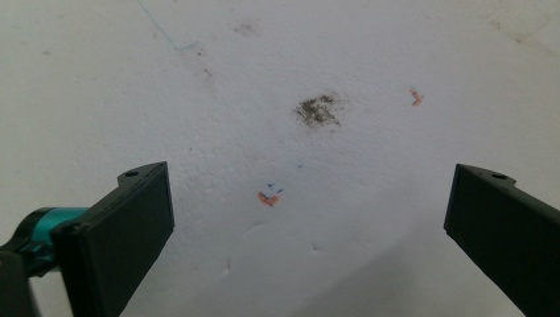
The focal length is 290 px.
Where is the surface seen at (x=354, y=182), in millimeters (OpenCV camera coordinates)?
(34, 11, 132)

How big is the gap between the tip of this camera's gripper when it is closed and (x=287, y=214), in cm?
2.1

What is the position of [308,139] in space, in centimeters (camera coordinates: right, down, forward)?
(1.4, -1.0, 14.2)

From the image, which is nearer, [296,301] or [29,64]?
[296,301]

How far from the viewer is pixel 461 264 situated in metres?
0.117

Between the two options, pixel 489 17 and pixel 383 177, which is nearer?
pixel 383 177

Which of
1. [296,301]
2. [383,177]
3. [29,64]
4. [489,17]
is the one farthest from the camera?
[489,17]

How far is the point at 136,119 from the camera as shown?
0.144m

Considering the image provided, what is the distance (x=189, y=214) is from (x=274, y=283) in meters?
0.045

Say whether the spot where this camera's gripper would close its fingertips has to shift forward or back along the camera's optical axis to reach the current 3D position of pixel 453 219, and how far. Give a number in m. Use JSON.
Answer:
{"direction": "back", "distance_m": 0.021}

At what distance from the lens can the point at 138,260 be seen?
7.3 centimetres

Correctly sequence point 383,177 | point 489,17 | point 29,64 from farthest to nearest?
point 489,17 → point 29,64 → point 383,177

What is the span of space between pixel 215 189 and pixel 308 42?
0.107m

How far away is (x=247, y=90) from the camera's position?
0.508 feet

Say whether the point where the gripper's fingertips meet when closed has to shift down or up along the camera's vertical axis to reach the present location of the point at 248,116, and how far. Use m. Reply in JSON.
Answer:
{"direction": "up", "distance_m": 0.029}

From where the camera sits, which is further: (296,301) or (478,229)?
(296,301)

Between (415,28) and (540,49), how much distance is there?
7.9 cm

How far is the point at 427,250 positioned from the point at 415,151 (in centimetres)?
4.8

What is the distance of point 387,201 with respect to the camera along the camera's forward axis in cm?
12.8

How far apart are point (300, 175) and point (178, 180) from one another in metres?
0.055

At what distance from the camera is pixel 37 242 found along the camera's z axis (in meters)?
0.066

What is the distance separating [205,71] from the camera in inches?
6.31

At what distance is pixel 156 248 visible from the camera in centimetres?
8.3

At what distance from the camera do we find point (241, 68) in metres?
0.163

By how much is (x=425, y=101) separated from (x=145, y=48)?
0.162 metres

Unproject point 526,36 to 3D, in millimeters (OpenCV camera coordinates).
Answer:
(160, -80, 186)

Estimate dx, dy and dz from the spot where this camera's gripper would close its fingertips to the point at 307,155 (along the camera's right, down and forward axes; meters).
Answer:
(0.003, -0.009, 0.024)
